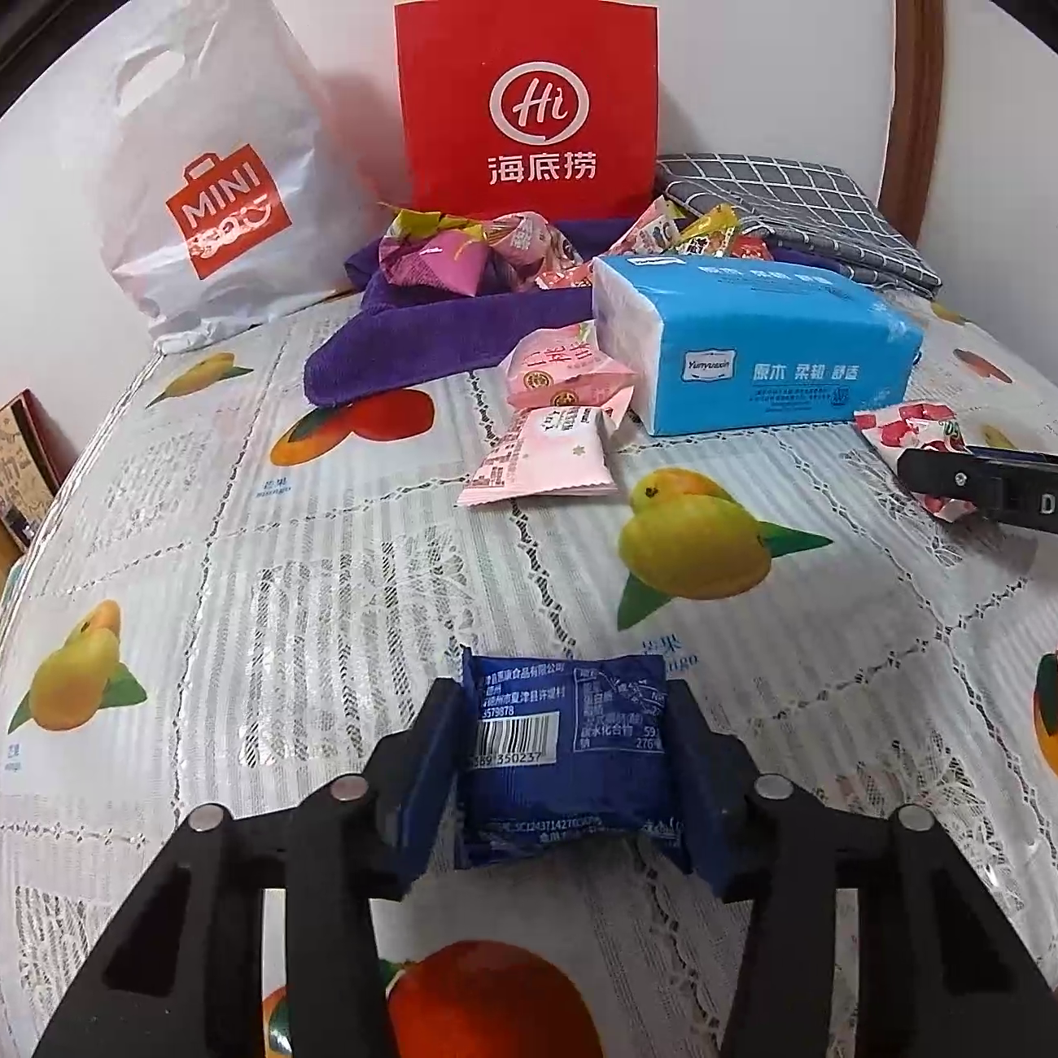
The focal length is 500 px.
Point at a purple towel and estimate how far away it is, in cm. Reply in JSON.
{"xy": [407, 336], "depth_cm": 22.4}
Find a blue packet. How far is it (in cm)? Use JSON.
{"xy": [570, 758], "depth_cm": 9.7}
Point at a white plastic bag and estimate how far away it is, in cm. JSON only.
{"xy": [231, 207], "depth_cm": 25.2}
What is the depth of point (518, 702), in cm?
10.6
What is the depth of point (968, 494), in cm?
14.3
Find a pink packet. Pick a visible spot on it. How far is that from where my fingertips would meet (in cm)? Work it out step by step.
Where the fingertips would meet: at (558, 695), depth ~ 13.1 cm
Pink packet: at (557, 365), depth ~ 18.9 cm
Forward = object depth - fingertip depth = 18.9 - 13.1 = 5.8 cm
Right of the fingertips ~ 0.0 cm
Down from the fingertips ~ -11.4 cm
Total distance = sqrt(forward**2 + right**2 + down**2) = sqrt(5.8**2 + 0.0**2 + (-11.4)**2) = 12.8 cm
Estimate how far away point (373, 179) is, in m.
0.322
